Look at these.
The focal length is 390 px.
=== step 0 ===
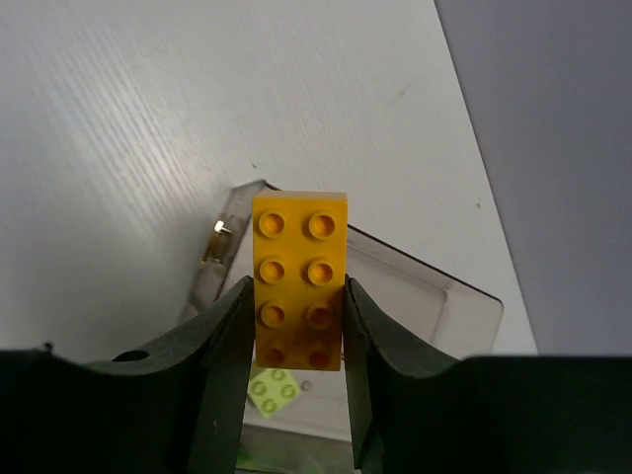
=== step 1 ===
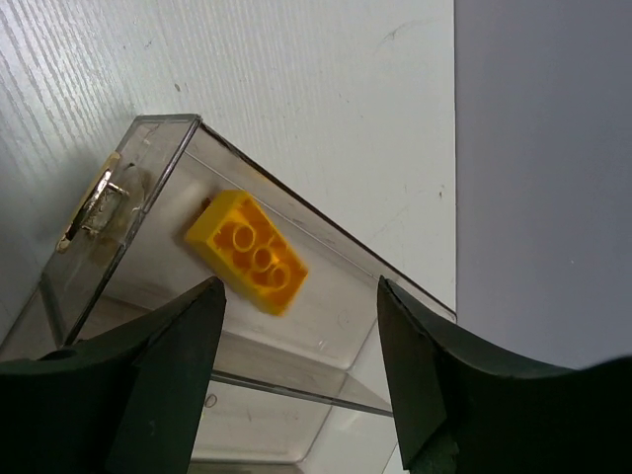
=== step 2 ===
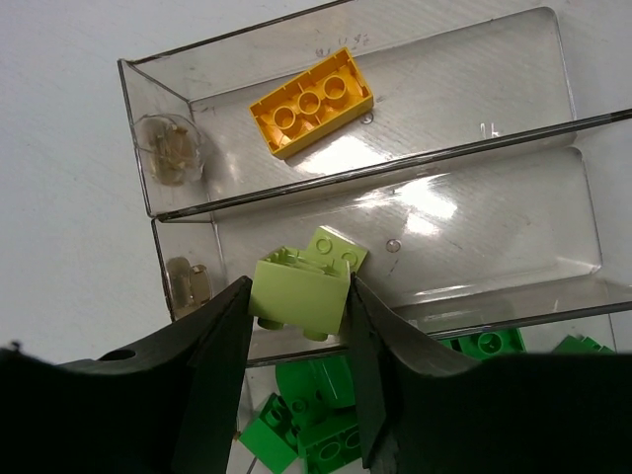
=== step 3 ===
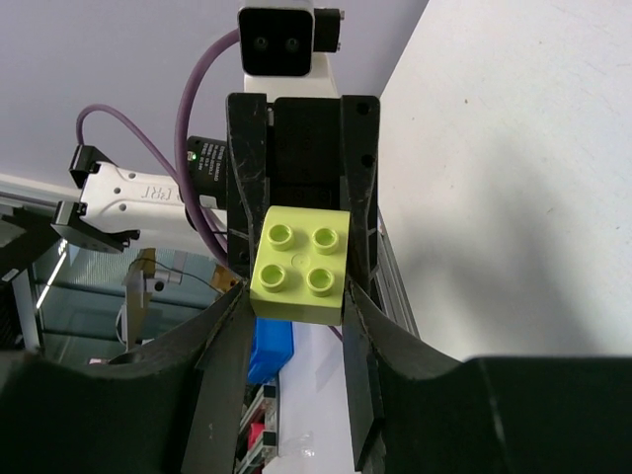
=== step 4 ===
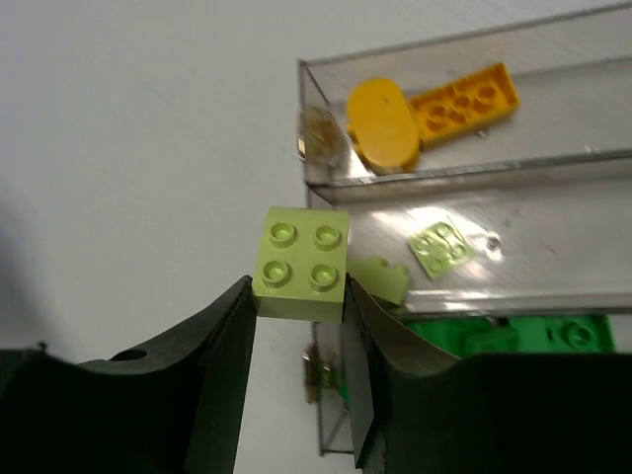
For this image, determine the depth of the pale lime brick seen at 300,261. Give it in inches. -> approx. 5.4in
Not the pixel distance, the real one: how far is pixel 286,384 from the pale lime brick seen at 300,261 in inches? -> approx. 7.5in
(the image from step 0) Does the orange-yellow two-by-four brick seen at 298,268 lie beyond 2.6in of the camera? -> yes
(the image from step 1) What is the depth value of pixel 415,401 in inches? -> approx. 3.7in
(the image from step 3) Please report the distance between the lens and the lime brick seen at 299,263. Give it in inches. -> approx. 5.3in
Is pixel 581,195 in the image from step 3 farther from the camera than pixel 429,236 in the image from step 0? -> no
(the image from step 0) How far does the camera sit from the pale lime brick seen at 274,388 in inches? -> approx. 10.5in
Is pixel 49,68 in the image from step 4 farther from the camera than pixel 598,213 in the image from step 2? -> yes
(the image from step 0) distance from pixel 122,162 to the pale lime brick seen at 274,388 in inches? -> approx. 7.0in
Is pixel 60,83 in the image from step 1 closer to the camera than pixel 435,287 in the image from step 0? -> yes
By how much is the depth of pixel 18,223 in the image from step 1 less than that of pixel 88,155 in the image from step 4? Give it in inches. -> 8.2in
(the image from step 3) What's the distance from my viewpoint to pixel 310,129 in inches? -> approx. 8.9in
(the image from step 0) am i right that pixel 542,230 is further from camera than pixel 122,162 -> yes
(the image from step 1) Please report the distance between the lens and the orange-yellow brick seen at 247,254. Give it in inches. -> approx. 7.2in
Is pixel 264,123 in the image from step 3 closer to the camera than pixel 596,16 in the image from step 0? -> yes
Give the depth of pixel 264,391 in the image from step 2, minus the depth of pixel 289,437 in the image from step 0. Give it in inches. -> -1.7in
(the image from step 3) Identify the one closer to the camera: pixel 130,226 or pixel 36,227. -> pixel 130,226
